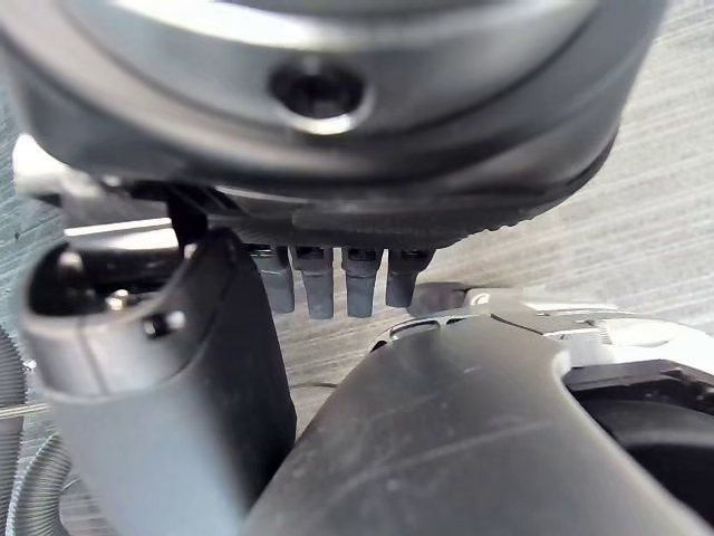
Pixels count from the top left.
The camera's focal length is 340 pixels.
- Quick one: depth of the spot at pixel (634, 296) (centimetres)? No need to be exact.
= 51
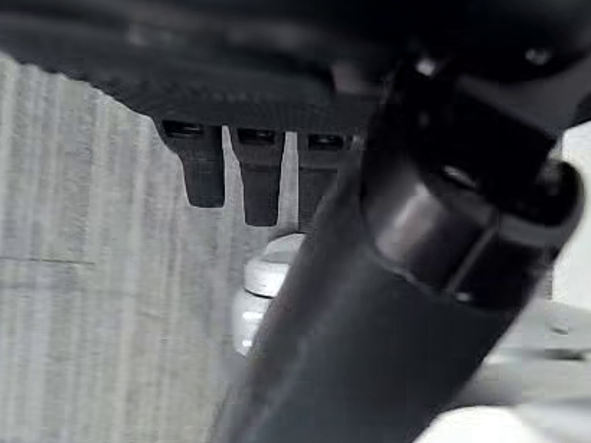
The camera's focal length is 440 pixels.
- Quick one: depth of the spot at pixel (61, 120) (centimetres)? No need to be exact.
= 59
